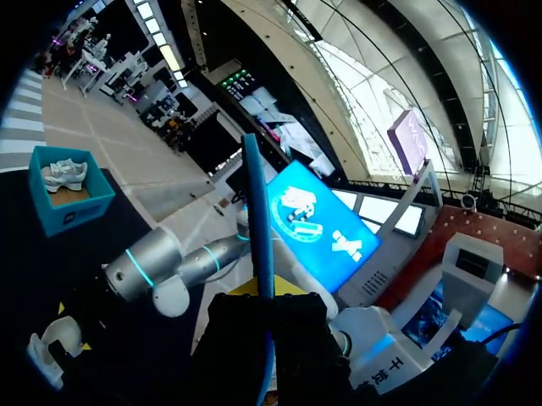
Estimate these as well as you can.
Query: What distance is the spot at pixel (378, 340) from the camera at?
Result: 29.2 cm
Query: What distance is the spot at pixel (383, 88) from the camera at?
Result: 360.3 cm
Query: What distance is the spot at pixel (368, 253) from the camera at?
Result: 123.9 cm
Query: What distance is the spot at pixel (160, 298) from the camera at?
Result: 26.3 cm
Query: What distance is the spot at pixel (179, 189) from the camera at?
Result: 419.1 cm
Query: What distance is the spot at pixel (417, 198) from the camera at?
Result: 289.8 cm
